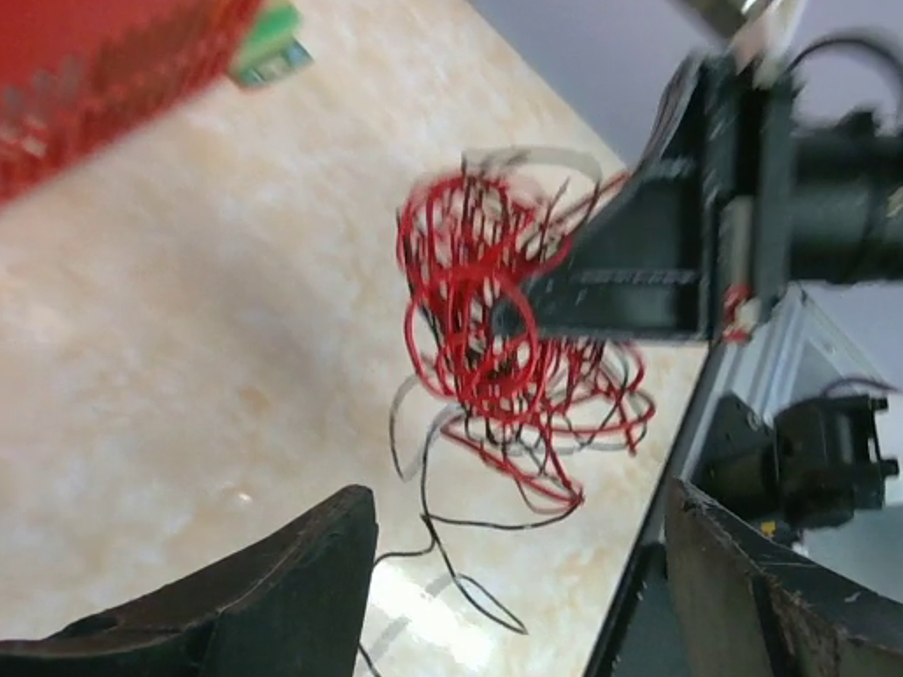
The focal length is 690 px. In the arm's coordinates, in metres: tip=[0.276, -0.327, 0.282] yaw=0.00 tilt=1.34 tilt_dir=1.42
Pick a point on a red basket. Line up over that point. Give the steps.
Red basket: pixel (53, 72)
Going straight down, the gripper lands at: (253, 627)
Gap right in the picture ≈ -0.137 m
Gap up in the picture ≈ 0.200 m
Picture right, in the arm's axes = (cos(yaw), sin(yaw)) = (cos(0.00), sin(0.00)) = (1.000, 0.000)
Picture up, in the arm's axes = (-sin(yaw), cos(yaw)) = (0.000, 1.000)
Move = gap right · picture right + gap up · picture up = -0.137 · (1.000, 0.000) + 0.200 · (0.000, 1.000) = (-0.137, 0.200) m
Target = tip + move = (0.276, -0.327) + (-0.137, 0.200) = (0.139, -0.127) m
Distance to move = √((-0.137)² + 0.200²) = 0.242 m
Already lined up (within 0.02 m)? 0.242 ≥ 0.02, so no
